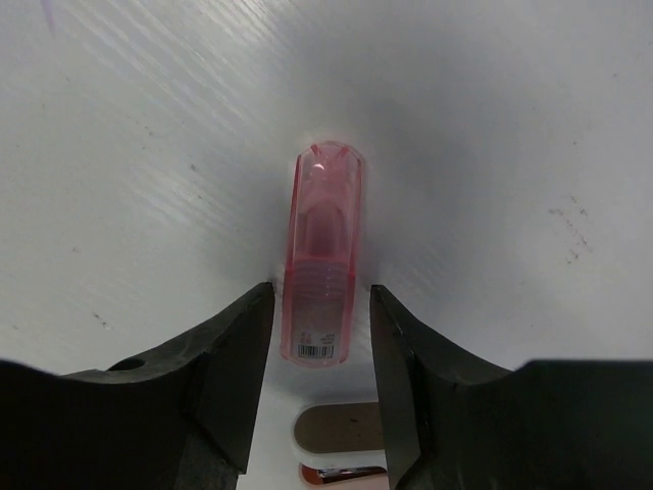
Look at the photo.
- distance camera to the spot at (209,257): 14 cm
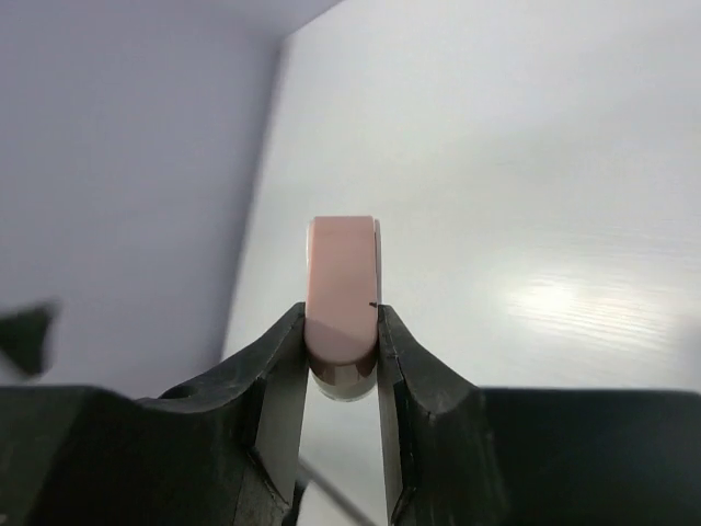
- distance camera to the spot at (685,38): 30 cm
